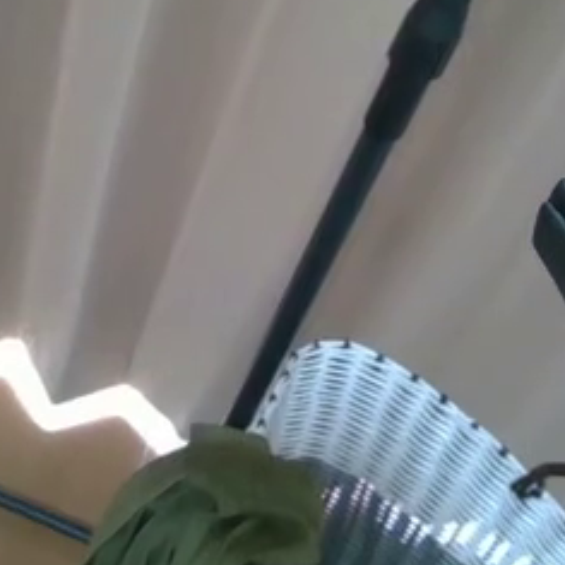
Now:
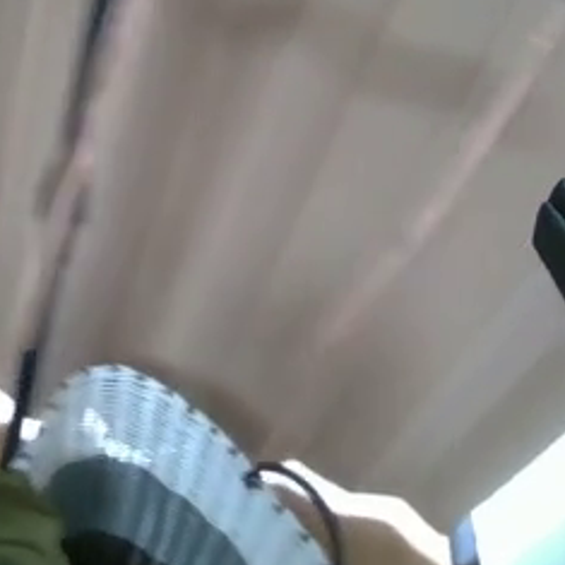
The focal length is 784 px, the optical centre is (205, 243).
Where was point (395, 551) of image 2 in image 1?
out of view
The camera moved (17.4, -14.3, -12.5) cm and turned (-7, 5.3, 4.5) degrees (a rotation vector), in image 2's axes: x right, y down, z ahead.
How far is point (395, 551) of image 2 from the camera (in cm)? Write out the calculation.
Same point in image 1: out of view, so can't triangulate
Estimated depth ≈ 128.7 cm
